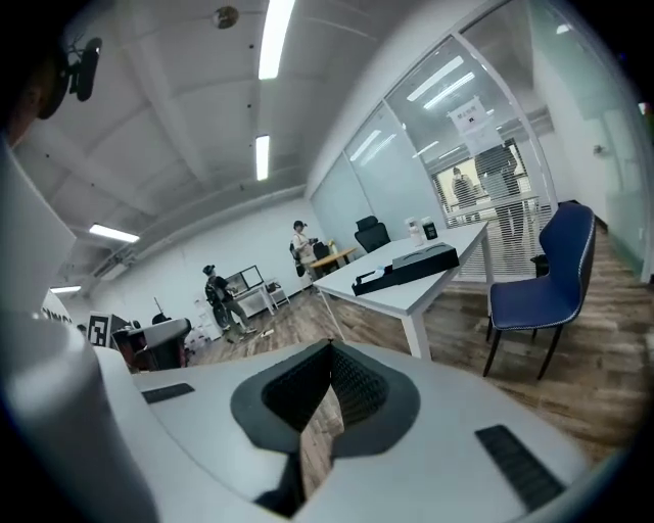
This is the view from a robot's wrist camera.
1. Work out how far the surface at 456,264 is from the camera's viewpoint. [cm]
Approximately 45.3 centimeters
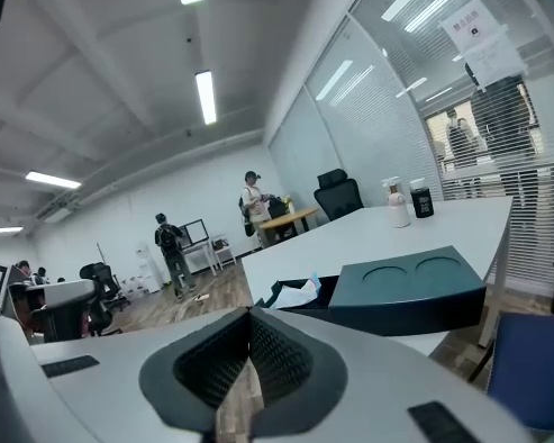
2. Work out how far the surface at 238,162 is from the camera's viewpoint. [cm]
Approximately 397.3 centimeters
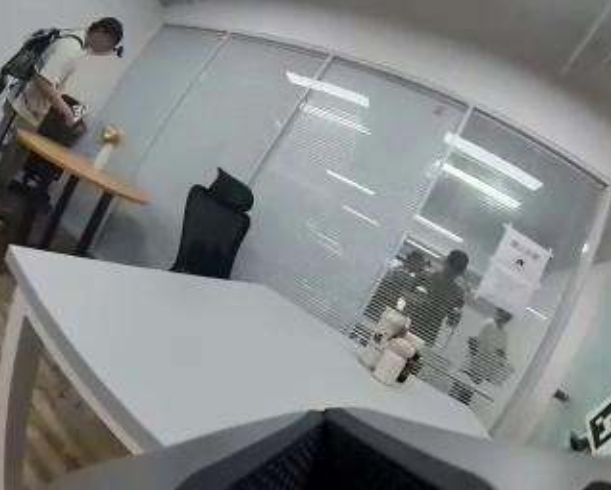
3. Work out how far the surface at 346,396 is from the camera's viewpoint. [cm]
Approximately 51.7 centimeters
